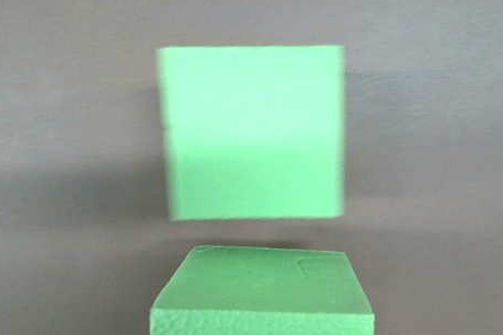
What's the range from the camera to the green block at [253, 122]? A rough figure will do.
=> From where the picture was taken, the green block at [253, 122] is about 15 cm away.
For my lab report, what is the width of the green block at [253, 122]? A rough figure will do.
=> The green block at [253, 122] has a width of 6 cm.
